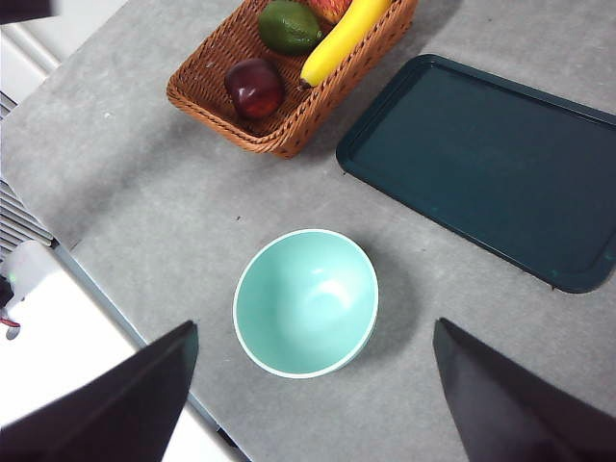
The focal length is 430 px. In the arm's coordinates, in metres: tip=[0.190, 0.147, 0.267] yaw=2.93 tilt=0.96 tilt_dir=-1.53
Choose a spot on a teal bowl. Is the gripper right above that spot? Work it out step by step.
Teal bowl: pixel (305, 302)
Spot straight below the gripper: (424, 433)
Gap right in the picture: about -0.089 m
Gap up in the picture: about 0.106 m
Picture right, in the arm's axes = (cos(yaw), sin(yaw)) = (cos(2.93), sin(2.93)) = (-0.978, 0.210)
Picture up, in the arm's axes = (-sin(yaw), cos(yaw)) = (-0.210, -0.978)
Move = gap right * picture right + gap up * picture up = -0.089 * (-0.978, 0.210) + 0.106 * (-0.210, -0.978) = (0.065, -0.122) m
New position = tip + move = (0.190, 0.147) + (0.065, -0.122) = (0.255, 0.025) m
Distance to move = sqrt(0.065^2 + (-0.122)^2) = 0.138 m
Lined up (within 0.02 m)? 0.138 >= 0.02, so no
